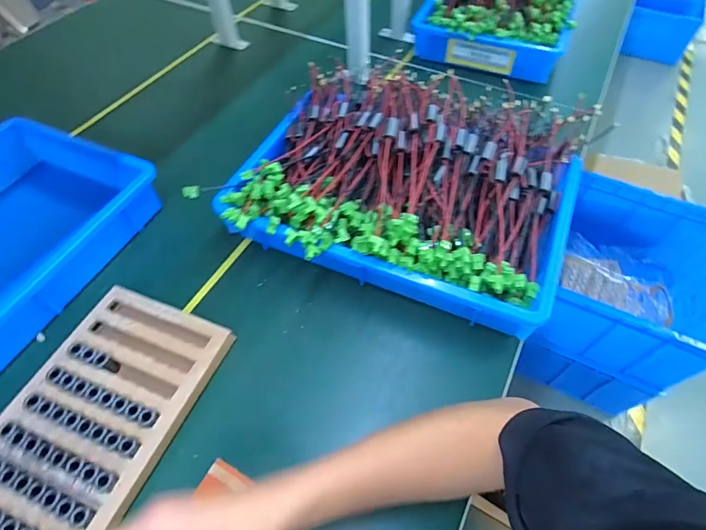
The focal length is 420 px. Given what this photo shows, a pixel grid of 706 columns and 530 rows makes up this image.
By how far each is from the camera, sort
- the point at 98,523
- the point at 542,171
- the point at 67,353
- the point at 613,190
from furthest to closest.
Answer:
the point at 613,190, the point at 542,171, the point at 67,353, the point at 98,523

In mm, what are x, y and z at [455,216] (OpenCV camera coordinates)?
(123, -58, 493)

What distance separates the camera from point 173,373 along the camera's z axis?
0.477 meters

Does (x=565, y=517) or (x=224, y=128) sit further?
(x=224, y=128)

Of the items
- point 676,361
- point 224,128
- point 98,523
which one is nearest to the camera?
point 98,523

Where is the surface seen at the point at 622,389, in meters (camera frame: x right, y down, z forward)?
(0.647, 0.297, 0.987)

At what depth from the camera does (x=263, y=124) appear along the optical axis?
0.755 meters

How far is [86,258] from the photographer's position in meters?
0.550

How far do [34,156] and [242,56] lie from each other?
43.3 cm

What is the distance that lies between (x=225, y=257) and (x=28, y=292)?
0.224 metres

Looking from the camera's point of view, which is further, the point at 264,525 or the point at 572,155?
the point at 572,155

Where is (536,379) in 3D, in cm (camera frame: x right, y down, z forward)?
(50.0, 30.9, 112.4)

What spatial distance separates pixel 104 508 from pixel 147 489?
1.46 inches

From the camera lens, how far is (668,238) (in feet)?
3.189

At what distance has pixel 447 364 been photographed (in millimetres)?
504

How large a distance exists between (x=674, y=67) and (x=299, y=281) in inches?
73.98

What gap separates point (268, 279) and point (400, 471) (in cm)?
30.9

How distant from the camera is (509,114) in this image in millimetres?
568

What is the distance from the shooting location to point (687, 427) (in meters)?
1.100

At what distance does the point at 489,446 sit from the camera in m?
0.353

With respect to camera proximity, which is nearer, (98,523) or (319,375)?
(98,523)

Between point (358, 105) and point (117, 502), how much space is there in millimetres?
548

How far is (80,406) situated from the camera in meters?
0.452
